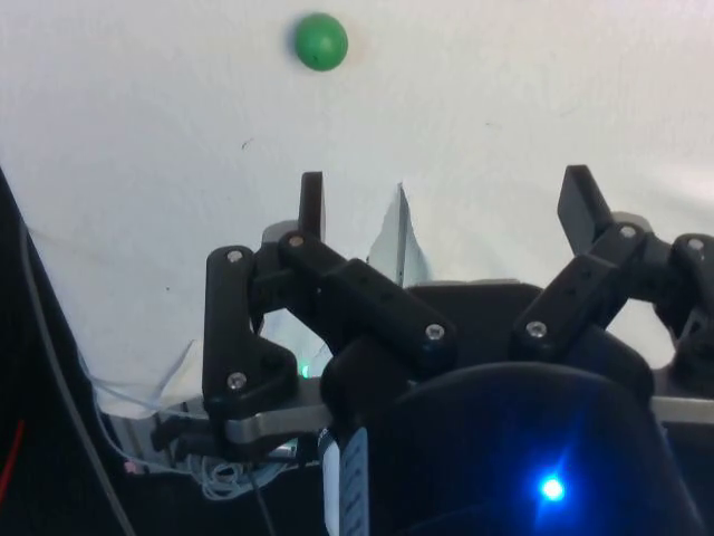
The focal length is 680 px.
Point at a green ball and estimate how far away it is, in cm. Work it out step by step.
Pixel: (320, 36)
Endpoints: (296, 42), (347, 42)
Span in pixels = 347 - 296 = 51 px
True span ≈ 4.1 cm
Depth = focal length * true span / span in pixels = 680 * 4.1 / 51 = 54.7 cm
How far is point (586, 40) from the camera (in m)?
0.587
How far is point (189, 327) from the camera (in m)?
0.806
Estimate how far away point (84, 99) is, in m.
0.595
